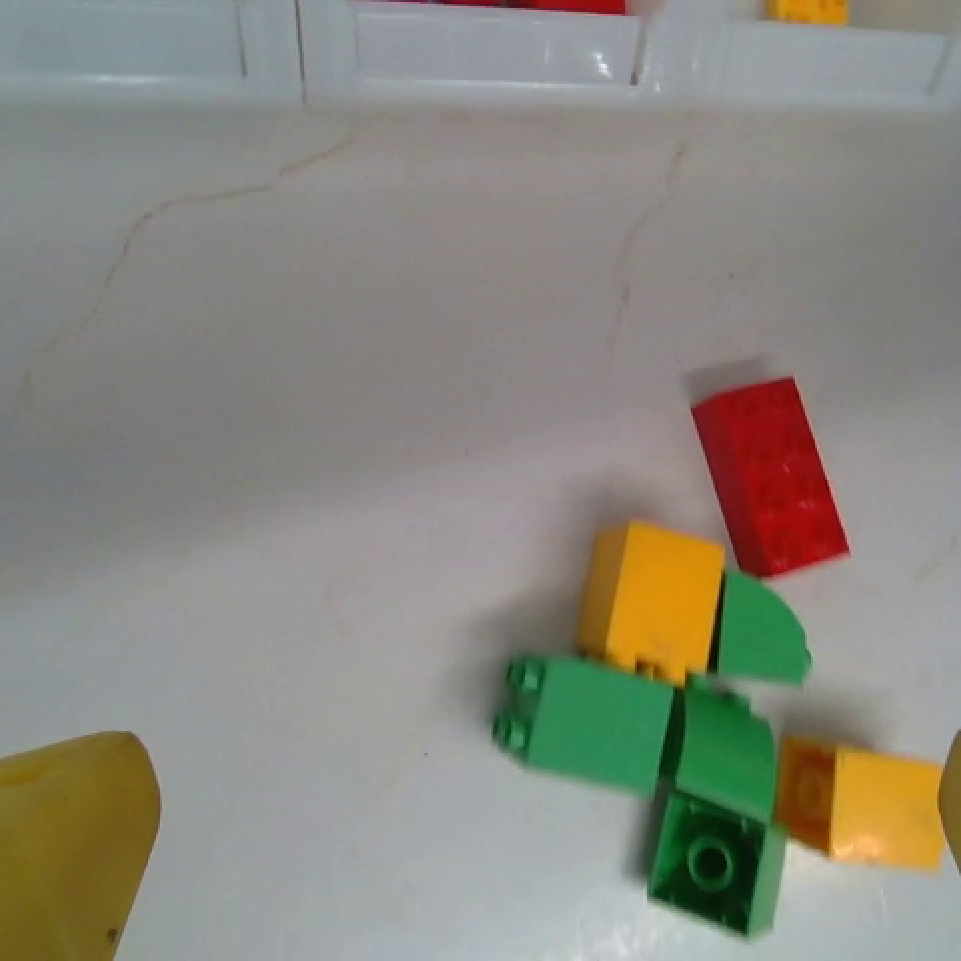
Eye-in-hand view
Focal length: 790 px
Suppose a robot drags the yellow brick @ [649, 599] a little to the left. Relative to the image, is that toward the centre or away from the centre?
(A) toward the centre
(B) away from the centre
A

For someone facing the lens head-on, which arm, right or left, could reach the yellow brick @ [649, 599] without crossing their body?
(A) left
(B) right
A

